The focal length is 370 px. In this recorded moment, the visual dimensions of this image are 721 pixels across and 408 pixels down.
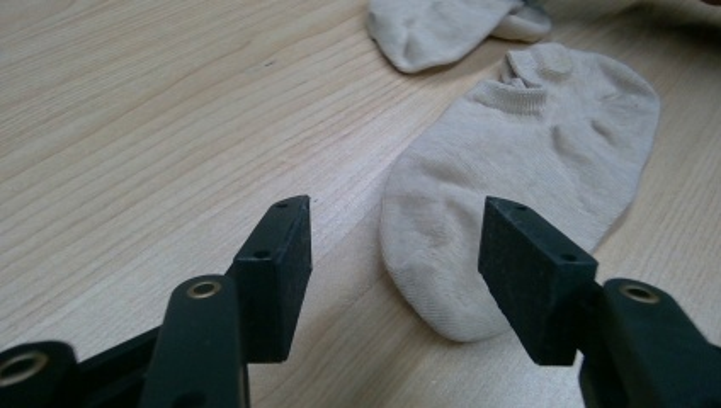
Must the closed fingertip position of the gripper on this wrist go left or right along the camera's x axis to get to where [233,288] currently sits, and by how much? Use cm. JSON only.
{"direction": "left", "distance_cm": 3.2}

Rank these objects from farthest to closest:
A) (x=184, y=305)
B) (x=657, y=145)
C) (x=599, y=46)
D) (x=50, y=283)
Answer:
1. (x=599, y=46)
2. (x=657, y=145)
3. (x=50, y=283)
4. (x=184, y=305)

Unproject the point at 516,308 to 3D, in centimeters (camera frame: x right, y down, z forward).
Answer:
(3.4, 2.3, 8.2)

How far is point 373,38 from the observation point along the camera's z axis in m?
0.207

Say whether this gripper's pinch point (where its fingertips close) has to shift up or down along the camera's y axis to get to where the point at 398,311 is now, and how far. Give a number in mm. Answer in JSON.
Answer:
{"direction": "down", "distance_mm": 30}

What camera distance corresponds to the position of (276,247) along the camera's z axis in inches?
2.93

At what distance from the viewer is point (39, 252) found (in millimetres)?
130

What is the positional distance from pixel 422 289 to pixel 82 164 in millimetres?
145

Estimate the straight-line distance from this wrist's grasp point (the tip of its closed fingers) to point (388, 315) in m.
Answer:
0.035

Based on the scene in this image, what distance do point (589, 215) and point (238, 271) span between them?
143 millimetres

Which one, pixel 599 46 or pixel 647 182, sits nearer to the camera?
pixel 647 182

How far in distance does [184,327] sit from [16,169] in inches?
5.75

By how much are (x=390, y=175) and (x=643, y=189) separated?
0.117 metres

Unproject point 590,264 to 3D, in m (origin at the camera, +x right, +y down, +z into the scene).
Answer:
(0.042, 0.011, 0.068)

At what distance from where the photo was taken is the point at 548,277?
0.230 ft

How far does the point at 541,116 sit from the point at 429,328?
112mm

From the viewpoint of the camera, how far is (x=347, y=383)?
0.117 meters

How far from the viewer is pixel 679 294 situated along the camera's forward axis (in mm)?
142

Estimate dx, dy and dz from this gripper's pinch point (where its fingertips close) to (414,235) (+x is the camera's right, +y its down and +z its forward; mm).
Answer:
(11, 4, 27)

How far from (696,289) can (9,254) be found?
256 mm

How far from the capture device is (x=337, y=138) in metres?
0.167

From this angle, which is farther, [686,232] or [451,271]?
[686,232]

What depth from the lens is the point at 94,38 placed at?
0.624ft

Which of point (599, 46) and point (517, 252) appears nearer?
point (517, 252)

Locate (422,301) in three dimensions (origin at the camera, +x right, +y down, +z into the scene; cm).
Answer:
(2.1, 3.4, 12.8)

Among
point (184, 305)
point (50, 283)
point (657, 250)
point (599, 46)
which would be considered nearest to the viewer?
point (184, 305)

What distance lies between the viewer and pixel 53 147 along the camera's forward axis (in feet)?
0.503
